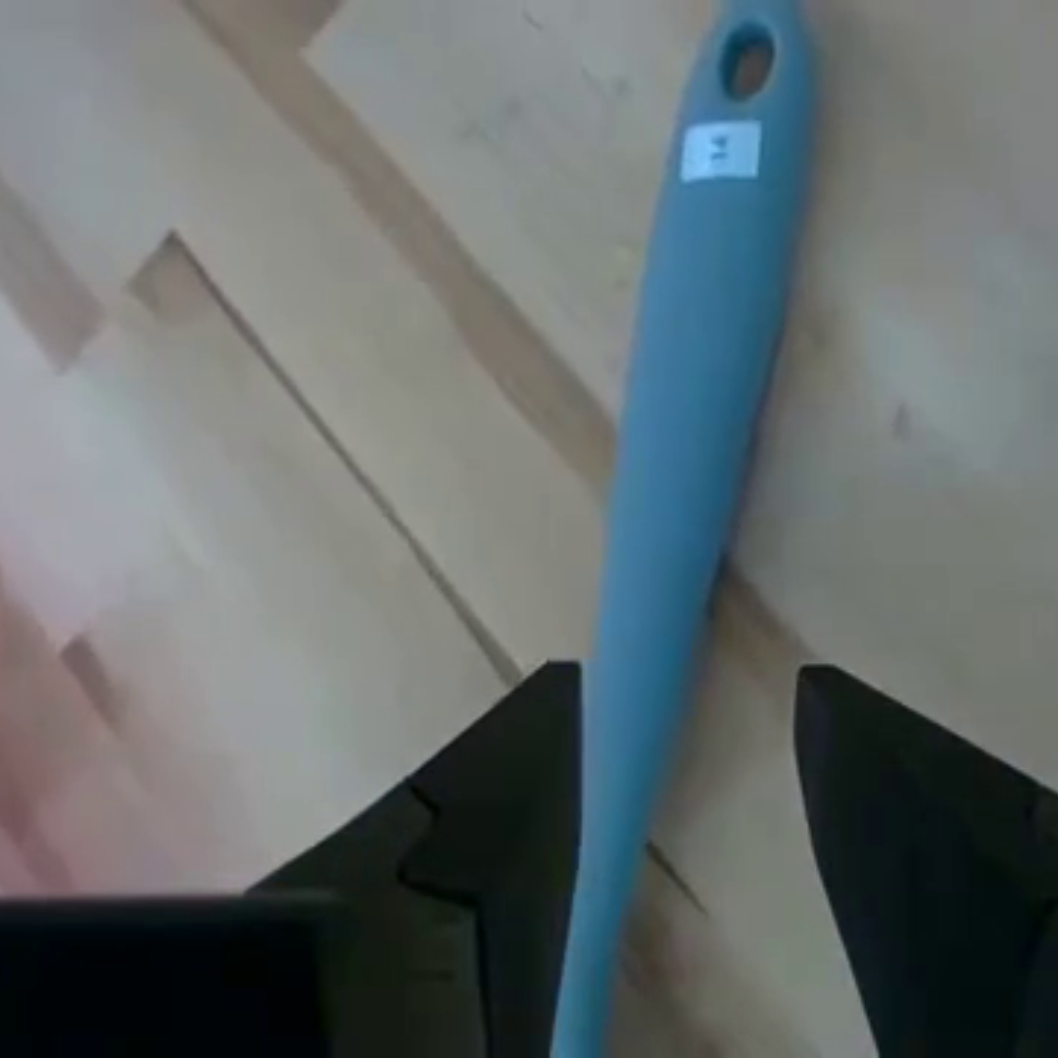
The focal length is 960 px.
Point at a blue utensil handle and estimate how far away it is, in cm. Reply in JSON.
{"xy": [724, 239], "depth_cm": 14.3}
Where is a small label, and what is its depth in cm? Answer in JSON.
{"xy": [724, 142], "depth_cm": 14.2}
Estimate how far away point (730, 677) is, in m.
0.159
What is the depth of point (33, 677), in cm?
21.5
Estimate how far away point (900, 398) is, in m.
0.148
